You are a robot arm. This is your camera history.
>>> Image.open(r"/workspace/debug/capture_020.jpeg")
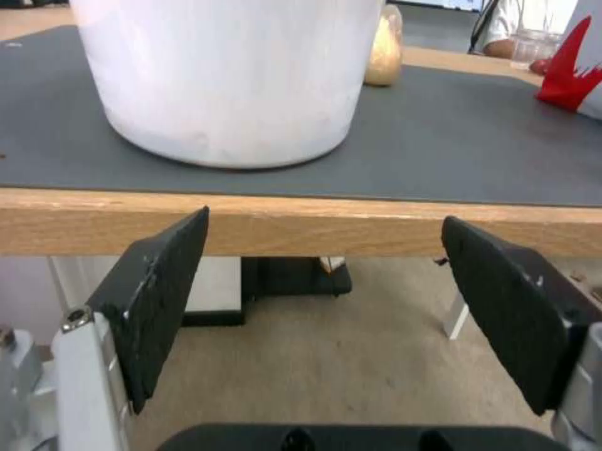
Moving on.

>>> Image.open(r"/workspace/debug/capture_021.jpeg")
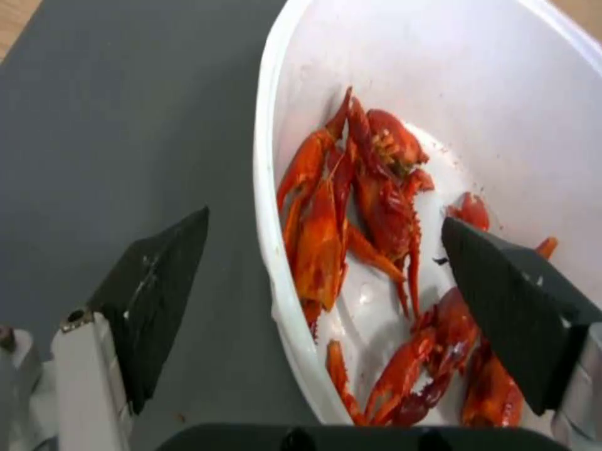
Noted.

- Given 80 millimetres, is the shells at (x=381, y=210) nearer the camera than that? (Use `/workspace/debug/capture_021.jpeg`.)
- No
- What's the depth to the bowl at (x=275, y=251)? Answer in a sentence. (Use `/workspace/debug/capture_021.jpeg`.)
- The camera sees the bowl at (x=275, y=251) at a depth of 106 millimetres.
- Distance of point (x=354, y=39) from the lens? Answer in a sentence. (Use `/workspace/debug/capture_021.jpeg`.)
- The distance from the camera to point (x=354, y=39) is 183 millimetres.
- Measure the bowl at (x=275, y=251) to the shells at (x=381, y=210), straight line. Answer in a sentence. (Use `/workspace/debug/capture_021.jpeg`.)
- As the crow flies, the bowl at (x=275, y=251) to the shells at (x=381, y=210) is 99 millimetres.
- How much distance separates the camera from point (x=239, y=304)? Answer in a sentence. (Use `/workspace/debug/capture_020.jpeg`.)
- The estimated depth of point (x=239, y=304) from the camera is 1107 millimetres.
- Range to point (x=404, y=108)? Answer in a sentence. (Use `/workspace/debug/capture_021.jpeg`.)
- Seen from the camera, point (x=404, y=108) lies at a depth of 223 millimetres.
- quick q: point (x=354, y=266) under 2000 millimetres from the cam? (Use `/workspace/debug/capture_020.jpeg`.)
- Yes
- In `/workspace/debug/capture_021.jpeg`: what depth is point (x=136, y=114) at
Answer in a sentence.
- Point (x=136, y=114) lies at roughly 198 millimetres from the camera.
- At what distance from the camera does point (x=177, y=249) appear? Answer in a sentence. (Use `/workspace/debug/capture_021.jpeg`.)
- From where the picture was taken, point (x=177, y=249) is about 100 millimetres away.
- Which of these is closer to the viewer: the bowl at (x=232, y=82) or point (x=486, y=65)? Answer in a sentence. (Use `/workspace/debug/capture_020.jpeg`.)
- Weighing the bowl at (x=232, y=82) against point (x=486, y=65) for camera distance, the nearer is the bowl at (x=232, y=82).
